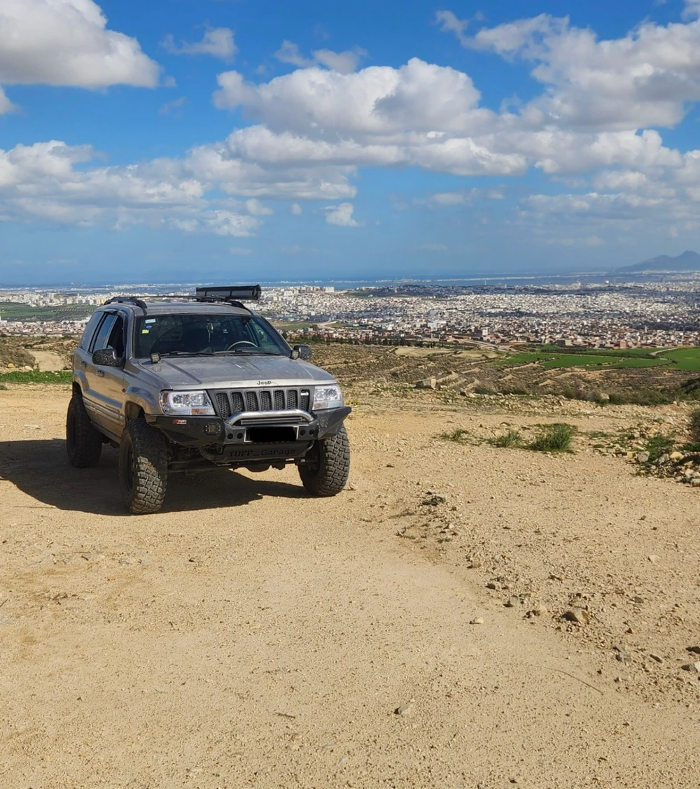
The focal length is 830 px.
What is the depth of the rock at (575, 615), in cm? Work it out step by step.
Edge pixels: (562, 614), (587, 621)
True size ≈ 15.8 cm
Size in pixels = sqrt((587 - 562)^2 + (621 - 614)^2) = 26 px
Depth = focal length * true size / size in pixels = 830 * 15.8 / 26 = 504.4 cm
